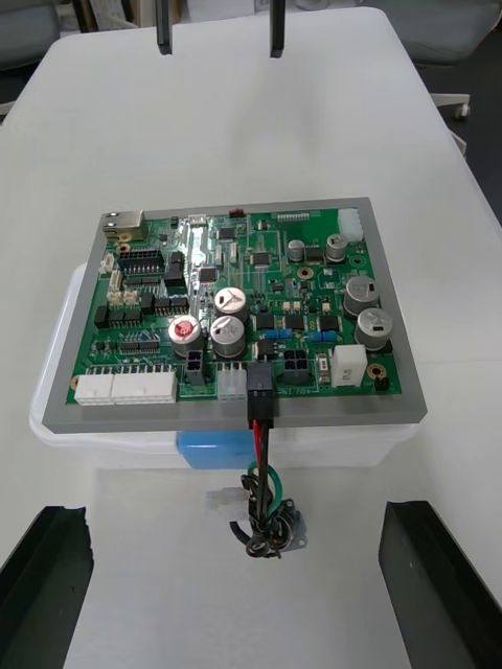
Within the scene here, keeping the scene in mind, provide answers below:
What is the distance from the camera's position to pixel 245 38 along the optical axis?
82.5 centimetres

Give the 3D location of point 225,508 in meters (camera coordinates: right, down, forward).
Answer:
(-0.017, 0.139, 0.323)

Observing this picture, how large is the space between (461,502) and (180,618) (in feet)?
0.730

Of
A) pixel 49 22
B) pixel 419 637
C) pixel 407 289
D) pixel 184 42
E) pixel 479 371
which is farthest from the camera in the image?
pixel 49 22

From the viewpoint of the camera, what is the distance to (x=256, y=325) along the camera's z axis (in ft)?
0.752

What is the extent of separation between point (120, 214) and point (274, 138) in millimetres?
417

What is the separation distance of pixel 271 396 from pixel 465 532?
214 millimetres

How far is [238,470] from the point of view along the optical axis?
0.341 meters

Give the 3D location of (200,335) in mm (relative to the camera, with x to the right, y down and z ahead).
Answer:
(-24, 1, 214)

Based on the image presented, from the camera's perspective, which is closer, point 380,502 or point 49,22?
point 380,502

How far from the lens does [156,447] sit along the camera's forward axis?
25.1cm

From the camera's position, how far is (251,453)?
245 mm

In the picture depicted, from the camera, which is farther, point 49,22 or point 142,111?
point 49,22

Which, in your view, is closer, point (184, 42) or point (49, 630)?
point (49, 630)

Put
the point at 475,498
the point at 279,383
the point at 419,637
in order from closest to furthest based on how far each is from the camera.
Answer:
1. the point at 419,637
2. the point at 279,383
3. the point at 475,498

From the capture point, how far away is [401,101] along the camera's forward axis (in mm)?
646

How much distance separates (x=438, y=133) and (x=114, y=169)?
475mm

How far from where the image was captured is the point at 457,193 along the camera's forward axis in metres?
0.512

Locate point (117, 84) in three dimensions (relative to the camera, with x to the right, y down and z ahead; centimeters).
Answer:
(-23.9, -46.0, 75.0)

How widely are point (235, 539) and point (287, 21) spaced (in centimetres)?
98.5

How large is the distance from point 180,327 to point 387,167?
464mm

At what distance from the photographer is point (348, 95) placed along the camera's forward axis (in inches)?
26.22

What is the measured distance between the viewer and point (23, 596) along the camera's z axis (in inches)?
3.13
